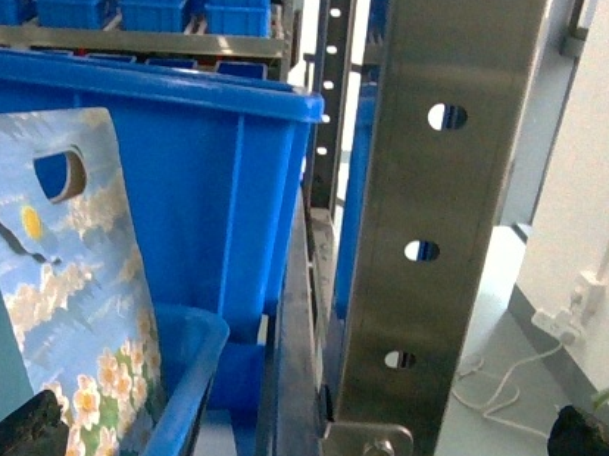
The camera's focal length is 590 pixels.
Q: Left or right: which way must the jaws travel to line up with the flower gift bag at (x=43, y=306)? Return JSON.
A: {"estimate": "left"}
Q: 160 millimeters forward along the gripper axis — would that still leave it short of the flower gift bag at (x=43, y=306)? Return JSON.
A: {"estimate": false}
